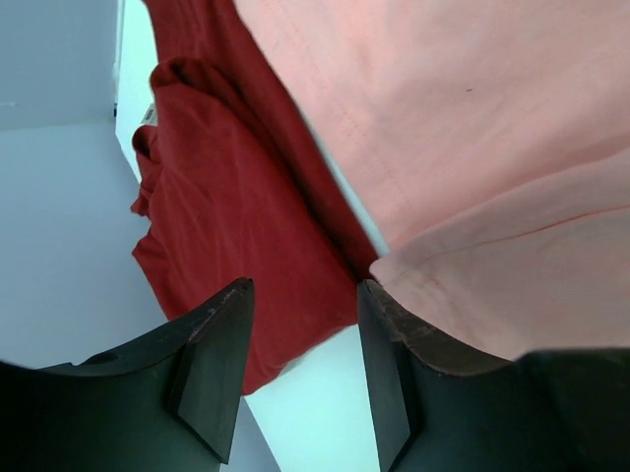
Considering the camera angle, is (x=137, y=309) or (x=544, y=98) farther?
(x=137, y=309)

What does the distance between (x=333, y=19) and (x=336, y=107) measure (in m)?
0.037

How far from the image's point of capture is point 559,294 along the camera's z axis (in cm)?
12.7

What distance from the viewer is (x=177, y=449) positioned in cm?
7.6

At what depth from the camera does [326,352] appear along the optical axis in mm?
261

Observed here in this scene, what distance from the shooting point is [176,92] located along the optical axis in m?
0.214

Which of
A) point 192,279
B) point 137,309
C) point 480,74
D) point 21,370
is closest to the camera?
point 21,370

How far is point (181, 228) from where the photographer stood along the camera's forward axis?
329mm

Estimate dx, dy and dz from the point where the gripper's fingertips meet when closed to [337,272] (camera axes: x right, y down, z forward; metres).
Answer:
(0.015, -0.001, 0.034)

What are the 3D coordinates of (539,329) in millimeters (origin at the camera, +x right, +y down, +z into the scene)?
(79, 32, 136)

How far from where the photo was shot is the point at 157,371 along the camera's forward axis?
67 mm

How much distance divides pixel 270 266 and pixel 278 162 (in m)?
0.058

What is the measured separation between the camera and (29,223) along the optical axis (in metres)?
0.427

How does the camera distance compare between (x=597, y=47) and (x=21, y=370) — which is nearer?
(x=21, y=370)

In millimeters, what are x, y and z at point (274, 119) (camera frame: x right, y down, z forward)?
(-24, -67, 212)

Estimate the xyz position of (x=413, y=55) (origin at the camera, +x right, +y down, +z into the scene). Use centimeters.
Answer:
(3.6, -7.0, 14.4)

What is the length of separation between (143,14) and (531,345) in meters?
0.364

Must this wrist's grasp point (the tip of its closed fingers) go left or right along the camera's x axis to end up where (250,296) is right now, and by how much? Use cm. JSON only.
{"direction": "left", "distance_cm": 2.1}

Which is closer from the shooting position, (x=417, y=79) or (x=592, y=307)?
(x=592, y=307)

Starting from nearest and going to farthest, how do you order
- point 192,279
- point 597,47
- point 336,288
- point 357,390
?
point 597,47 < point 336,288 < point 357,390 < point 192,279

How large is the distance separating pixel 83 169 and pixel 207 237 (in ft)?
0.932

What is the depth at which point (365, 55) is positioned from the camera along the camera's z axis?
6.34 inches

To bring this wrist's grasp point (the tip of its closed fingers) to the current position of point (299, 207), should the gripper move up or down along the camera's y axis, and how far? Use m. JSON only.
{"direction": "up", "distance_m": 0.033}

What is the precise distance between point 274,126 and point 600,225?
0.521 ft

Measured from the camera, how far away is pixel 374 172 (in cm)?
17.7

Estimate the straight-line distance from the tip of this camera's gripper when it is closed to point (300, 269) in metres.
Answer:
0.048

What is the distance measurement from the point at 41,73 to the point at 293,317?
1.351 feet
